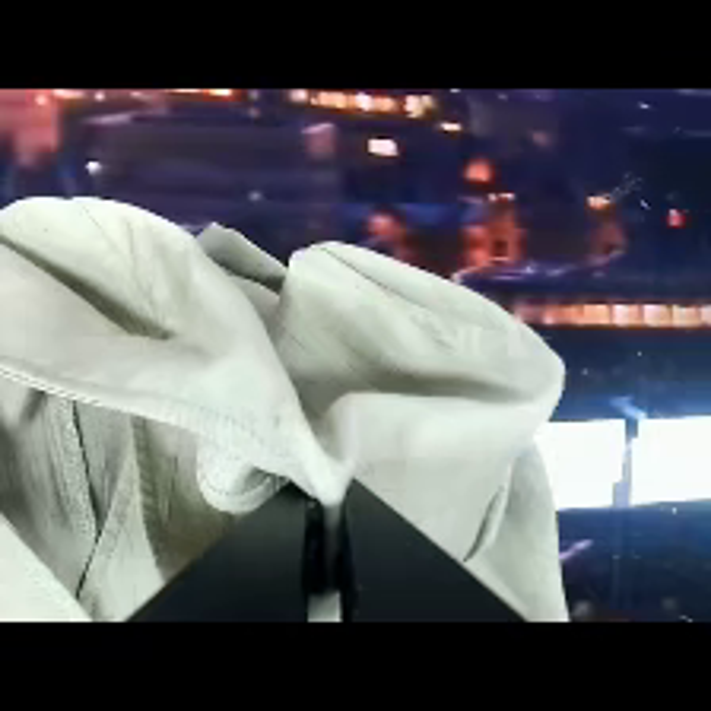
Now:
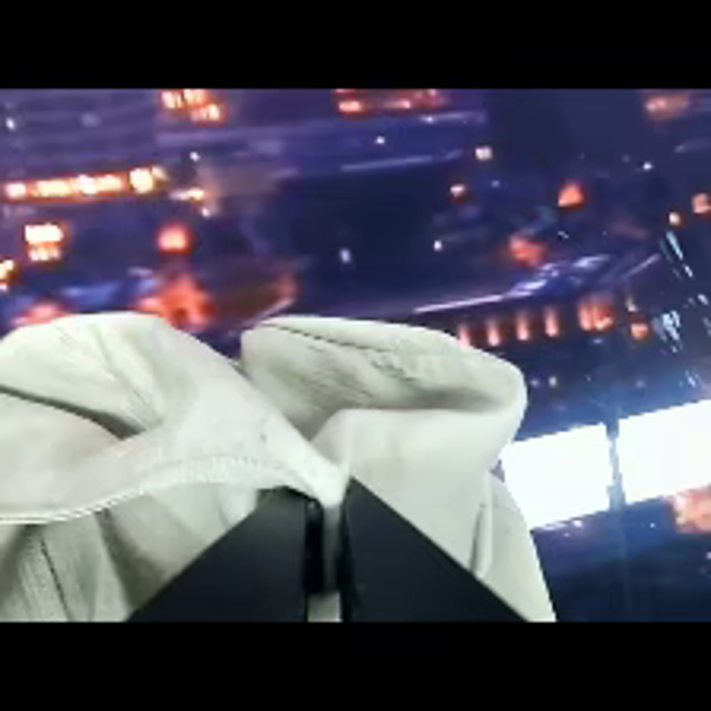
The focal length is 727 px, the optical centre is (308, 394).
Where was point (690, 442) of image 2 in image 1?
out of view
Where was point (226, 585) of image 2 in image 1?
on the gripper
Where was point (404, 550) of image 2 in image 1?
on the gripper
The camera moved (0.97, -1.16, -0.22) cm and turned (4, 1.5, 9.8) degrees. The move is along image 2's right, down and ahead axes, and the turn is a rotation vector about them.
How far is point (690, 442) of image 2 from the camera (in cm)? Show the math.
Same point in image 1: out of view, so can't triangulate
Depth ≈ 39.7 cm
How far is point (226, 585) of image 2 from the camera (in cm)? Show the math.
Same point in image 1: it moves with the camera, so can't triangulate
Depth ≈ 13.6 cm
